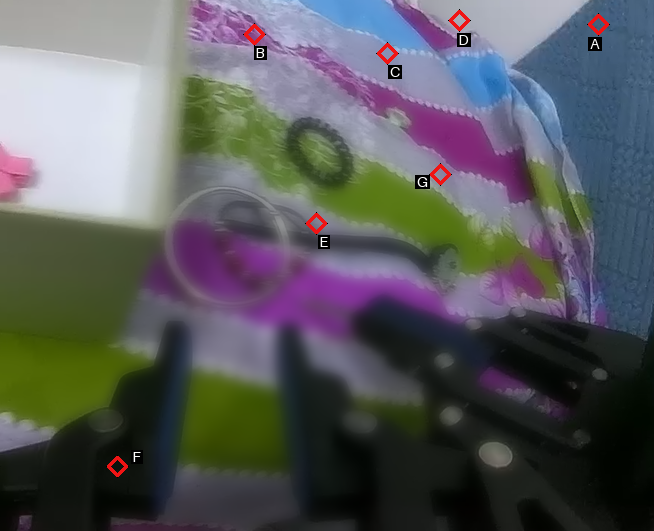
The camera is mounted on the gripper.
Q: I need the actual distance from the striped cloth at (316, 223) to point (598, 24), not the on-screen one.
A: Approximately 41.8 cm.
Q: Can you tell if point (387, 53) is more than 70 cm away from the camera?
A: Nope.
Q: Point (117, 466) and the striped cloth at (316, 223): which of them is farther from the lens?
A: The striped cloth at (316, 223).
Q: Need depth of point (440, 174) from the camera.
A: Approximately 36.1 cm.
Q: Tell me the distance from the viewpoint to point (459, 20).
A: Approximately 67.0 cm.
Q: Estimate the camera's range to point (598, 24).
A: Approximately 39.0 cm.
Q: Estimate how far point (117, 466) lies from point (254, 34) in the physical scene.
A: Approximately 31.4 cm.
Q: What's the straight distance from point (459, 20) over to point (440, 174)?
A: Approximately 47.6 cm.
